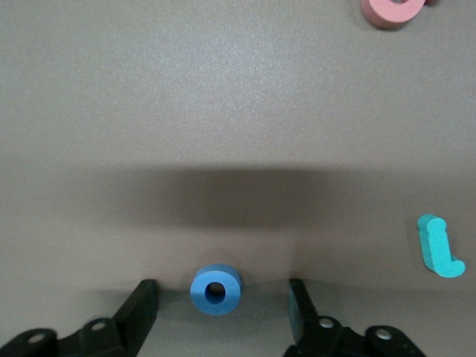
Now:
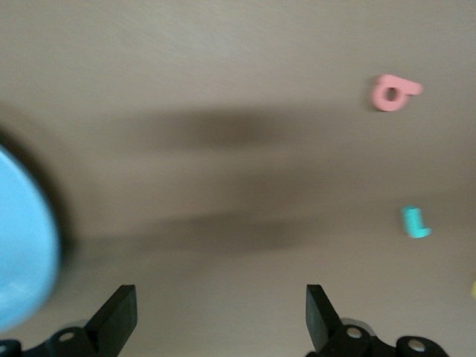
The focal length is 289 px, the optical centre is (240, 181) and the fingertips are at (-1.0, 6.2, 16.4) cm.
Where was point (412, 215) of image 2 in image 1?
[436, 233]
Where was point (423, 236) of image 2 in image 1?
[455, 275]
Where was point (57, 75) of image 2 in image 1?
out of view
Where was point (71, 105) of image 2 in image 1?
out of view
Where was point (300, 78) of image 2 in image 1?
out of view
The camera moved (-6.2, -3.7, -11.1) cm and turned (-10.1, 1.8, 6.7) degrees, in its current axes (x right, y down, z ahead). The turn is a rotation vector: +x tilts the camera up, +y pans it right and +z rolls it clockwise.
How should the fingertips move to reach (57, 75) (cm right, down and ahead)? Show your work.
In image 1: out of view, so can't triangulate
Depth ≈ 20.0 cm
Right of the camera ≈ -12.8 cm
Down from the camera ≈ -7.4 cm
From the fingertips = (right, down, depth) - fingertips = (-12.8, -7.4, 20.0) - (-1.0, 6.2, 16.4) = (-11.8, -13.6, 3.6) cm
Would closing now pinch that exact spot? no
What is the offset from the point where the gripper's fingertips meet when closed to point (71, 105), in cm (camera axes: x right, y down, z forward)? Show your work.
In image 1: out of view, so can't triangulate
Depth ≈ 20.7 cm
Right of the camera ≈ -12.3 cm
Down from the camera ≈ -5.5 cm
From the fingertips = (right, down, depth) - fingertips = (-12.3, -5.5, 20.7) - (-1.0, 6.2, 16.4) = (-11.3, -11.7, 4.3) cm
Would closing now pinch that exact spot? no
